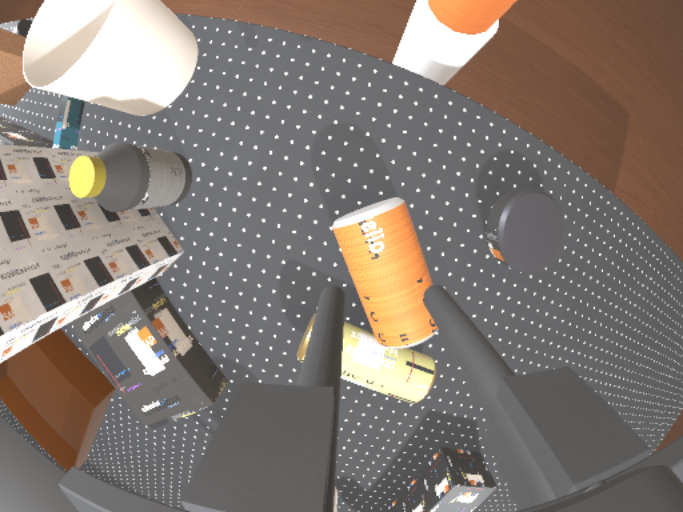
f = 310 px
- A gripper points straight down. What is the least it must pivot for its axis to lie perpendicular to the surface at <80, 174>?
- 0 deg
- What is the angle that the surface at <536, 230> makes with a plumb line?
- 90 deg
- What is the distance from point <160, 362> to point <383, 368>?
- 0.23 m
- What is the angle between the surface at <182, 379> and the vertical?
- 89 deg
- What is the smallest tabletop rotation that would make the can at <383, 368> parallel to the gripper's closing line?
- 26 deg
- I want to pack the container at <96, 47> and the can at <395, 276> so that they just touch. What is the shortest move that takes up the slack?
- 0.22 m
